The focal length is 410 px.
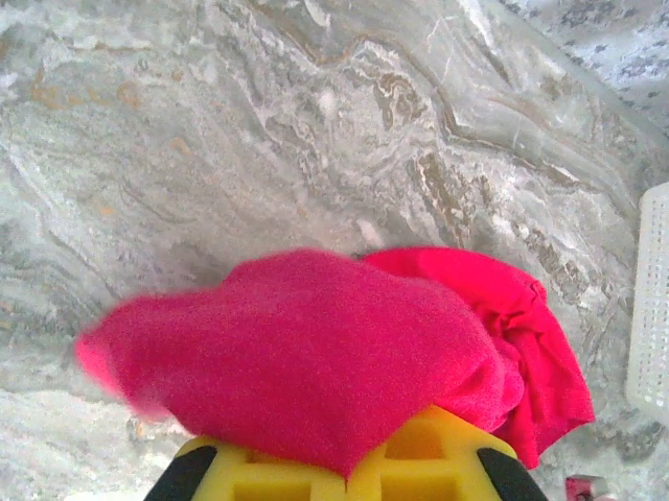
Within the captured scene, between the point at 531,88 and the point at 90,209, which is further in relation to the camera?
the point at 531,88

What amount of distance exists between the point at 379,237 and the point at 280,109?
0.423ft

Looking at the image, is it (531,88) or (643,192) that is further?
(643,192)

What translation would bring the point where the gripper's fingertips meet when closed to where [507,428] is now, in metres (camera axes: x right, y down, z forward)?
(0.162, 0.137, 0.302)

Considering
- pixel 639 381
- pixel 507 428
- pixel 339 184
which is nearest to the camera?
pixel 339 184

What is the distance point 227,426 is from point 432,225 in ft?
1.061

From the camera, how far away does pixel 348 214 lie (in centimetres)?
33.2

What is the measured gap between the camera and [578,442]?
0.478 meters

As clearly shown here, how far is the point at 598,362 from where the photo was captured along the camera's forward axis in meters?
0.492

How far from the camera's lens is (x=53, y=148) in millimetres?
240

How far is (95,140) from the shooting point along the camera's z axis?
25.0cm

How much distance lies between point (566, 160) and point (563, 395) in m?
0.253

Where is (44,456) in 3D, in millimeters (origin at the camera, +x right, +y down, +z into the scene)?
(-176, 122, 241)

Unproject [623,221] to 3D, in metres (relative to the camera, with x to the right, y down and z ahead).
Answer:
(0.357, -0.037, 0.510)

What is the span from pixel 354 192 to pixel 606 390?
421 millimetres

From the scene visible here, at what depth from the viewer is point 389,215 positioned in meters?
0.350

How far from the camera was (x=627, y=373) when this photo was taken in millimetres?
516

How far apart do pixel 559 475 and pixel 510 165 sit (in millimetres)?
355

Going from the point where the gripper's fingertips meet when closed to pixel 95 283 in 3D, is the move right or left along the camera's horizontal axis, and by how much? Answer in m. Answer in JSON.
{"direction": "left", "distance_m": 0.152}

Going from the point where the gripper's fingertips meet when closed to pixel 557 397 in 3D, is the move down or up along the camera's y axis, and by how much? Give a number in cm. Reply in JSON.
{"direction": "down", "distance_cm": 11.1}

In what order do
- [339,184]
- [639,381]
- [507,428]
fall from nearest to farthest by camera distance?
[339,184] < [507,428] < [639,381]

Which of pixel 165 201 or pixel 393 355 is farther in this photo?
pixel 165 201

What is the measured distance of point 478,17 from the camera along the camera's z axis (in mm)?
392

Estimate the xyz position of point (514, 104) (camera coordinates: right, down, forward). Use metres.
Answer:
(0.179, -0.150, 0.417)

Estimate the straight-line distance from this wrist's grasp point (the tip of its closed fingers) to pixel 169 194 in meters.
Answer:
0.223

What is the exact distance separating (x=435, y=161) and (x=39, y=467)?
1.188 feet

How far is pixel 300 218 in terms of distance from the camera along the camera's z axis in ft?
1.026
